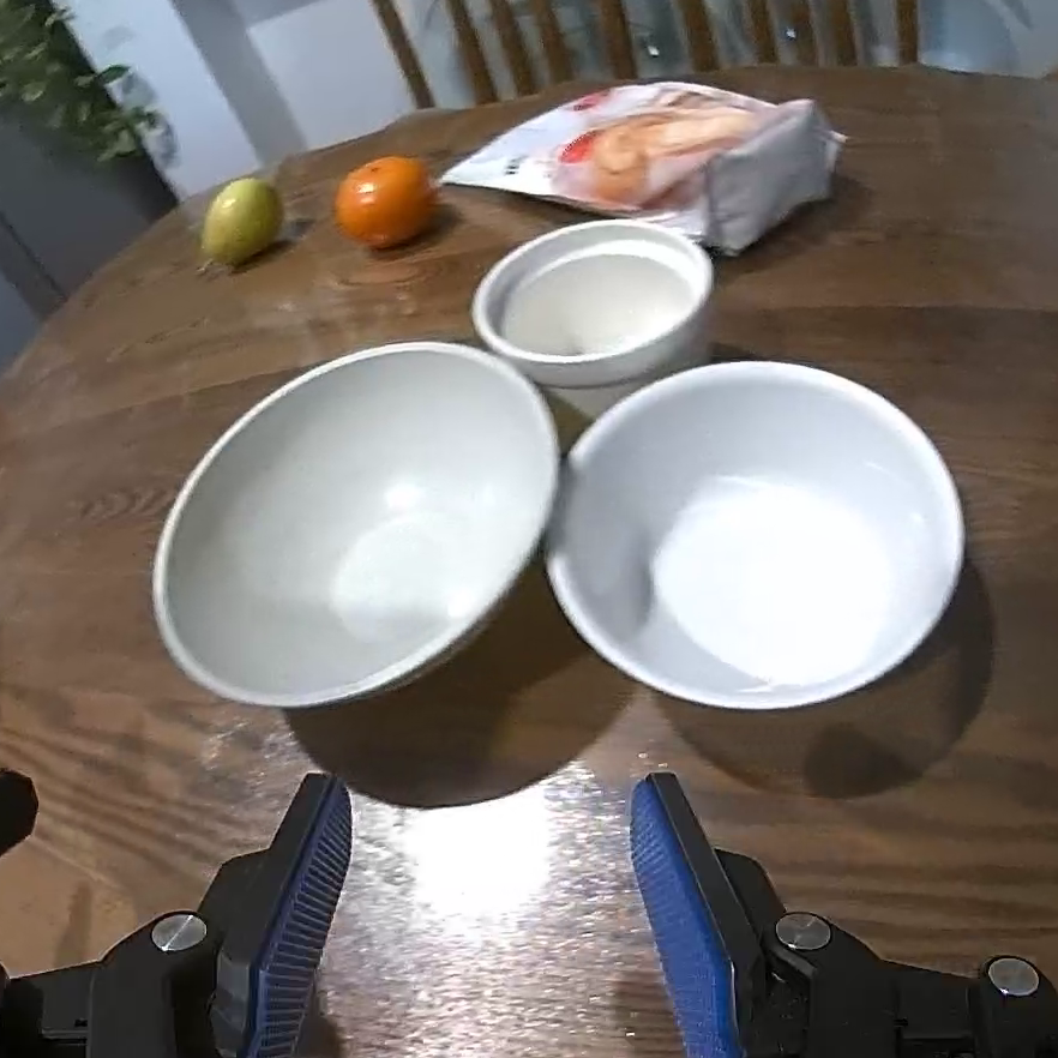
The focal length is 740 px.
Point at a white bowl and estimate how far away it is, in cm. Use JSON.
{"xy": [370, 512], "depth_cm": 28.1}
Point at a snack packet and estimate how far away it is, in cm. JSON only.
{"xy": [716, 166], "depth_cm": 27.4}
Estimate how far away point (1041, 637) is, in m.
0.189
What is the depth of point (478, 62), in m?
0.954
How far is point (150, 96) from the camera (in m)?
1.072
